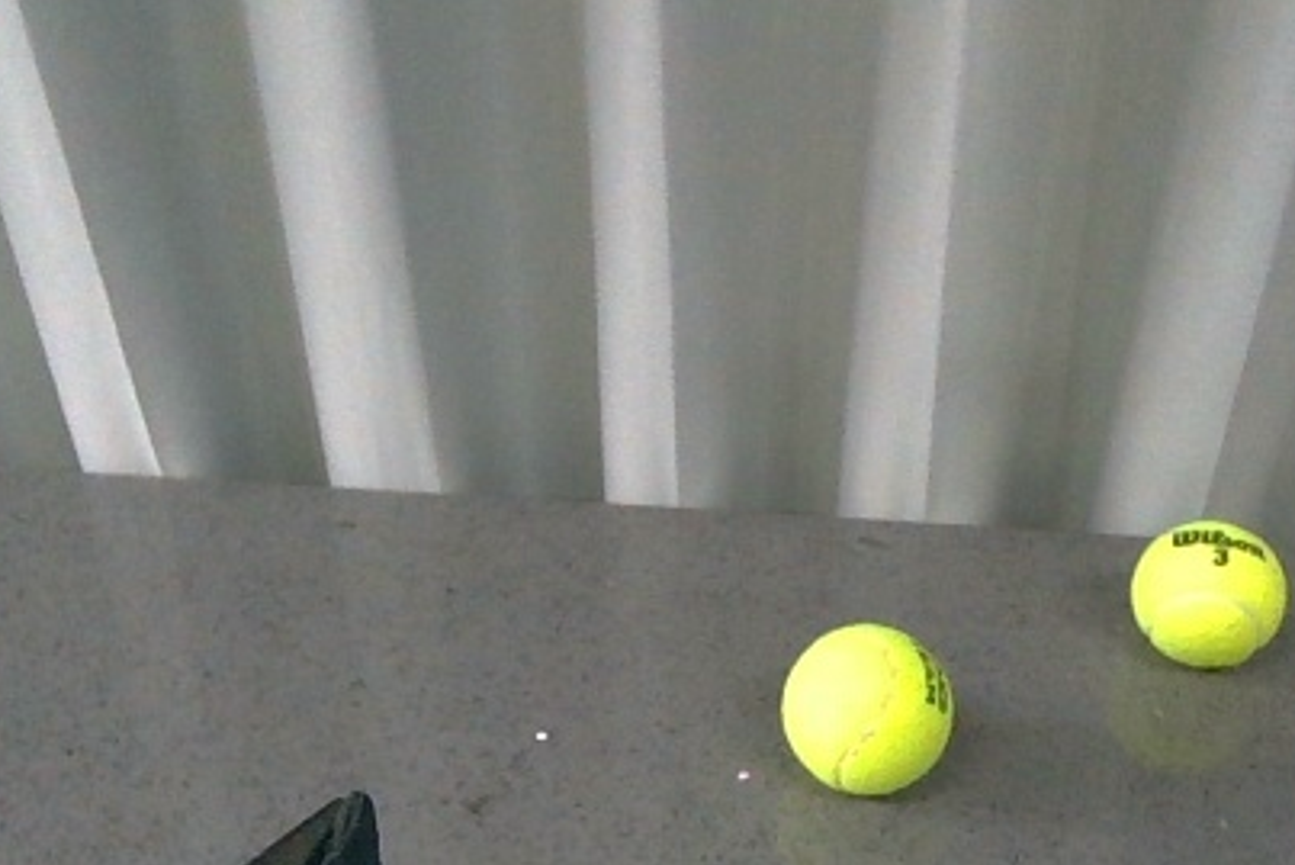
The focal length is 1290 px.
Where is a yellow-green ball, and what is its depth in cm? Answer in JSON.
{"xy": [1209, 577], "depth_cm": 57.4}
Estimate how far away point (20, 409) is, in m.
0.728
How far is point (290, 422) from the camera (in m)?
0.725
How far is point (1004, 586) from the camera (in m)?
0.662
